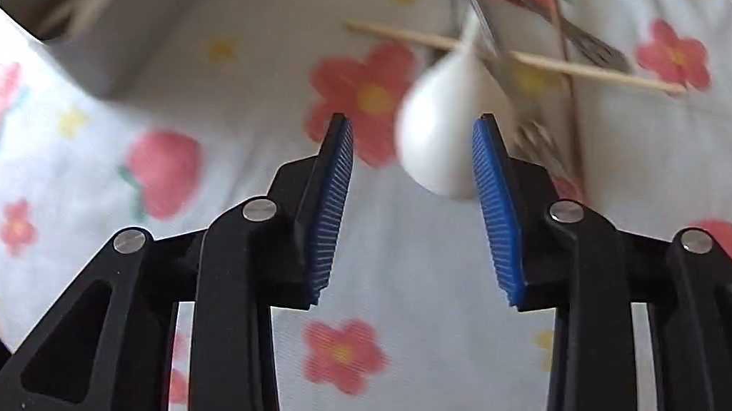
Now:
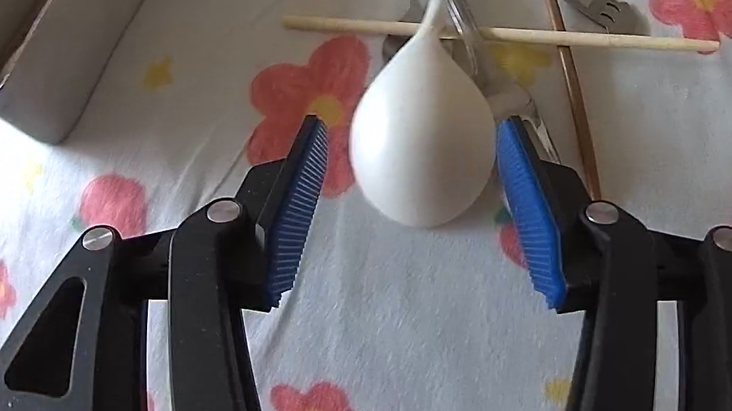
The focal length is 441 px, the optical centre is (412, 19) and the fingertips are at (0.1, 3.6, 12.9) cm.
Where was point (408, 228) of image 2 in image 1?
[440, 197]
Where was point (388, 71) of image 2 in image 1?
[430, 74]
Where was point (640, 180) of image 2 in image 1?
[612, 185]
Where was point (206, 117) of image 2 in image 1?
[267, 92]
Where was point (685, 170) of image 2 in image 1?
[648, 182]
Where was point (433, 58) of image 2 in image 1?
[472, 69]
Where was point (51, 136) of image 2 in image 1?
[103, 89]
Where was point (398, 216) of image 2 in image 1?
[434, 187]
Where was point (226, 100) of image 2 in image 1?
[287, 81]
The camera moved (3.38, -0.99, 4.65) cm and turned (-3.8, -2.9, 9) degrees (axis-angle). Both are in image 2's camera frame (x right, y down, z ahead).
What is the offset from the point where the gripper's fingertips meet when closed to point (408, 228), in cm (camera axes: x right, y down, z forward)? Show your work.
Same point in image 1: (440, 197)
Lens distortion: noticeable, but triangulation still works here
Corrected for the turn = (440, 197) rotated by (3.8, 2.9, -9) degrees = (486, 157)
Parallax in x = 486 - 408 = 78 px
Pixels from centre = 486 - 412 = 74 px
Depth = (focal length * move right - pixels from centre * move ahead) / parallax = (441 * 3.38 - 74 * 4.65) / 78 = (1490.58 - 344.1) / 78 = 1146.48 / 78 = 14.7 cm
Right of the camera: about -0.2 cm
Down from the camera: about 7.6 cm
From the fingertips = (right, down, depth) - fingertips = (-0.2, 7.6, 14.7) - (0.1, 3.6, 12.9) = (-0.3, 4.0, 1.8) cm
Between the fingers? no
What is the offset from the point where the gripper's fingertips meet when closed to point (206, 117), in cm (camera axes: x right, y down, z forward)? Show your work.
Same point in image 1: (267, 92)
Lens distortion: too large to triangulate
Estimated depth: about 17.8 cm
Right of the camera: about -9.2 cm
Down from the camera: about 4.4 cm
From the fingertips = (right, down, depth) - fingertips = (-9.2, 4.4, 17.8) - (0.1, 3.6, 12.9) = (-9.3, 0.8, 4.9) cm
Between the fingers? no
